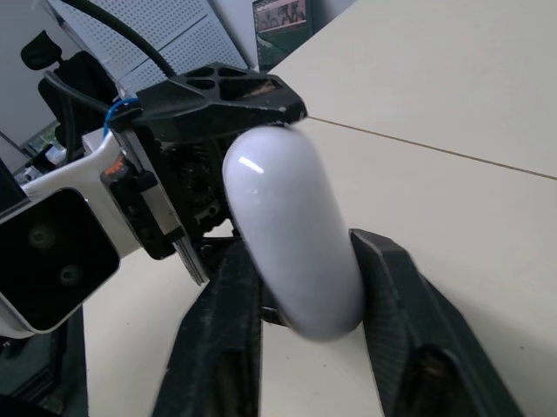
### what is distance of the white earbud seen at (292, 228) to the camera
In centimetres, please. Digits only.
7.0

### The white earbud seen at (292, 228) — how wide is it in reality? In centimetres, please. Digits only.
2.2

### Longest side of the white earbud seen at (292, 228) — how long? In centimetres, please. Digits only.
4.8

